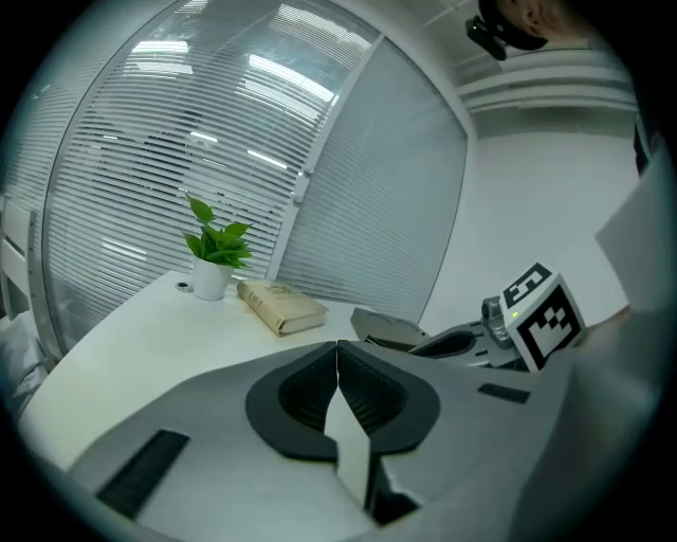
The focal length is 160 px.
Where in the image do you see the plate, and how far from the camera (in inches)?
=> There isn't a plate in this view.
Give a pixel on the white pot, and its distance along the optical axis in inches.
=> 212,282, 11.8 inches
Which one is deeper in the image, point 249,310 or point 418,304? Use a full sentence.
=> Looking at point 418,304 and point 249,310, the one further back is point 418,304.
